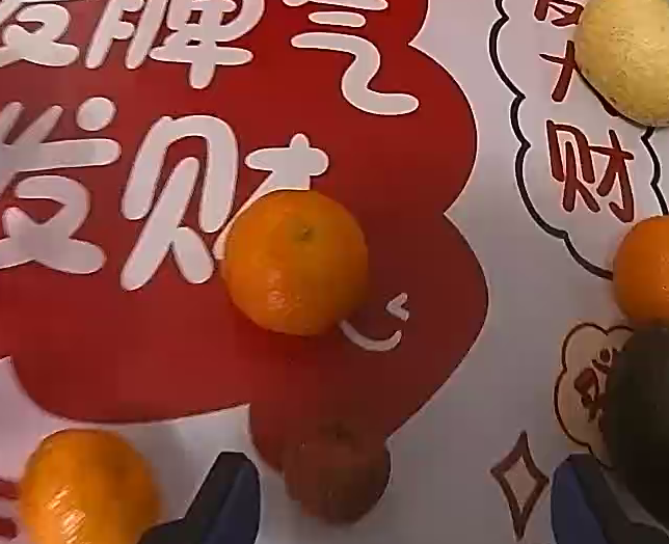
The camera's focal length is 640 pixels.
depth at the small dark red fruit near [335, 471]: 6.5 inches.
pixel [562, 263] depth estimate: 9.3 inches.
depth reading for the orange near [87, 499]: 5.7 inches.
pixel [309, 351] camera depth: 8.1 inches.
